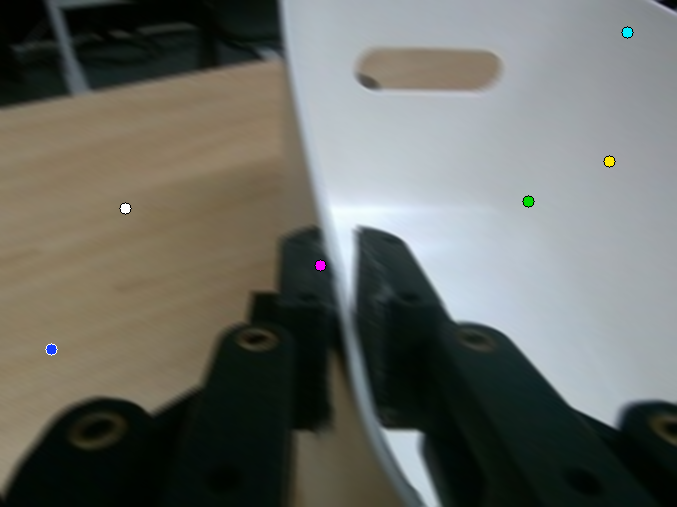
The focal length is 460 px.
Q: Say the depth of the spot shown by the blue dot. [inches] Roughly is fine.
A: I'd say 9 in.
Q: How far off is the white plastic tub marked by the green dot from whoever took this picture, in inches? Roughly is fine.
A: That's 12 in.
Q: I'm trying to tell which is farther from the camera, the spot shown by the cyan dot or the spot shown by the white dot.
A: The spot shown by the white dot is more distant.
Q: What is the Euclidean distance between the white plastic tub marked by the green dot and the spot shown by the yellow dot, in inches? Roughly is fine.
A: About 2 in apart.
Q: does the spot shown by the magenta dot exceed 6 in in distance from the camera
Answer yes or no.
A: no
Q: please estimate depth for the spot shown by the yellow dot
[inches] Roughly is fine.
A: The depth is 10 in.
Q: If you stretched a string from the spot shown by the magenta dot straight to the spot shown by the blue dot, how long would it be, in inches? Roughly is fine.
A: I'd say 8 in.
